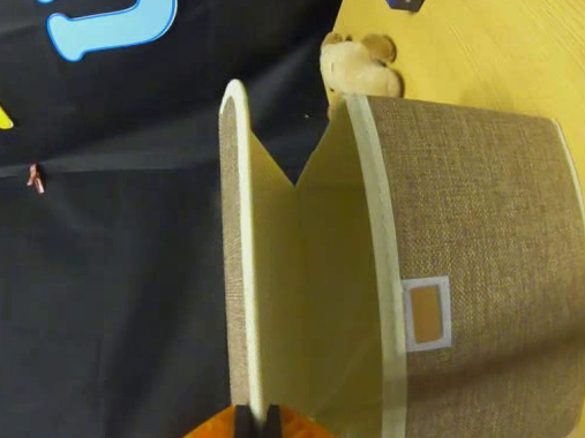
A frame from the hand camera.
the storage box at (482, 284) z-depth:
182 mm
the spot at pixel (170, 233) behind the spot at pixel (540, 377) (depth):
951 mm
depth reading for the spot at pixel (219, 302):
1064 mm
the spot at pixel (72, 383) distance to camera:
932 mm
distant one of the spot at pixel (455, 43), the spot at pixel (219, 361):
The spot at pixel (219, 361)
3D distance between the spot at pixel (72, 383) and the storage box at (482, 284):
1216 mm
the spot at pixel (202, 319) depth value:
1046 mm
